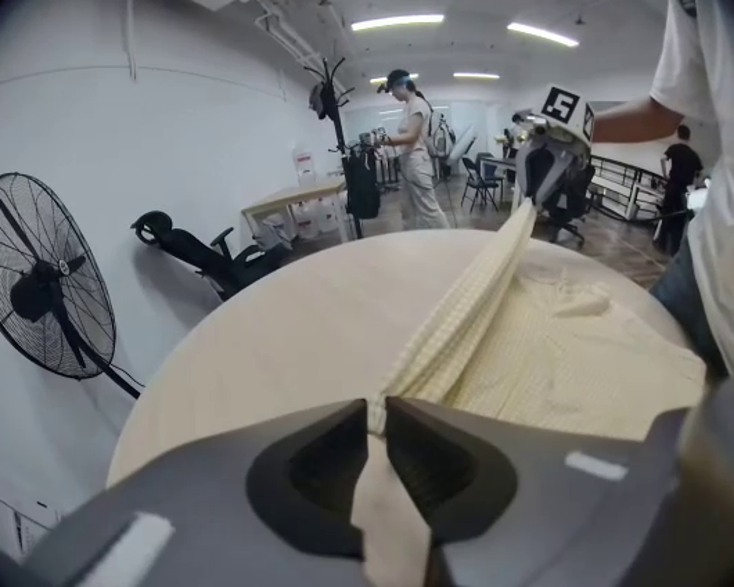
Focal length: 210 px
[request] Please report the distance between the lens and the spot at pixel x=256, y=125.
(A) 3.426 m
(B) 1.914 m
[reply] (B)
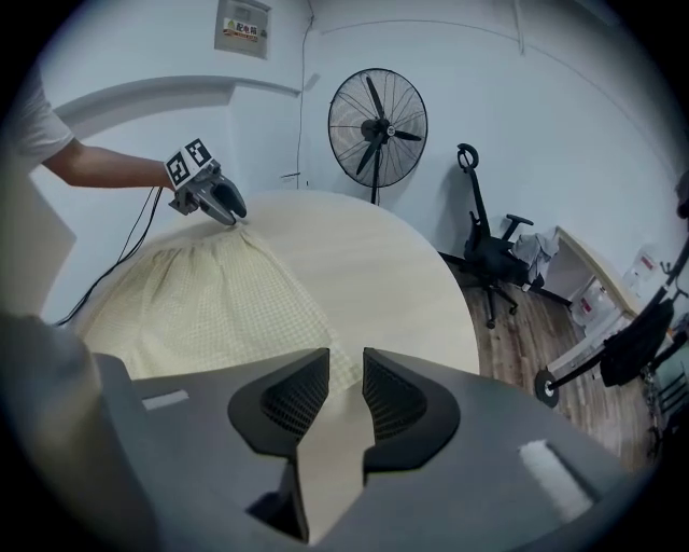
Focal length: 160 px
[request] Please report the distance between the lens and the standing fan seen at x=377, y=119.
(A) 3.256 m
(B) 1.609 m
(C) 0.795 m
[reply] (C)
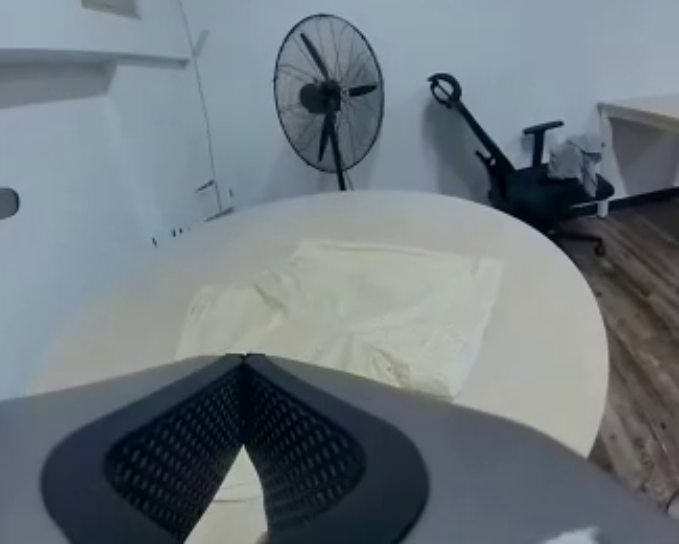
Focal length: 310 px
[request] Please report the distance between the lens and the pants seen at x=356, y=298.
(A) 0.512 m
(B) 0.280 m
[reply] (A)
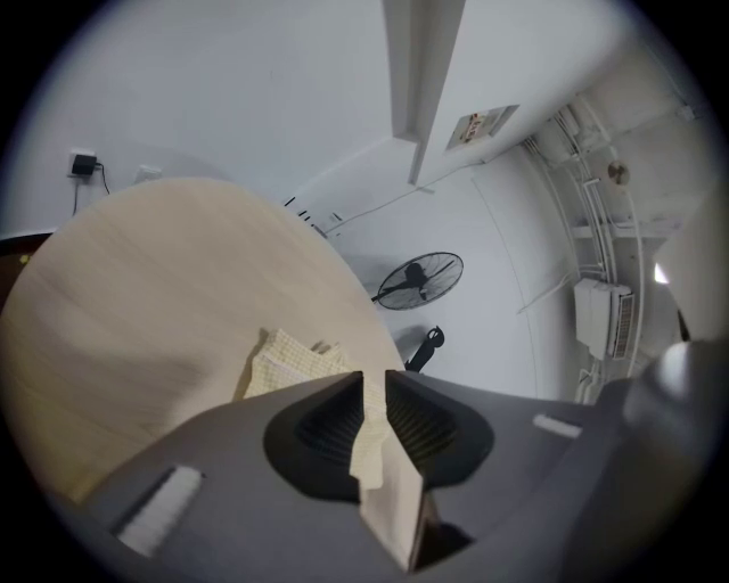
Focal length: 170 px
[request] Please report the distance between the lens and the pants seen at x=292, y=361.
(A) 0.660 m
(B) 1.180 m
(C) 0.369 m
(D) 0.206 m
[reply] (D)
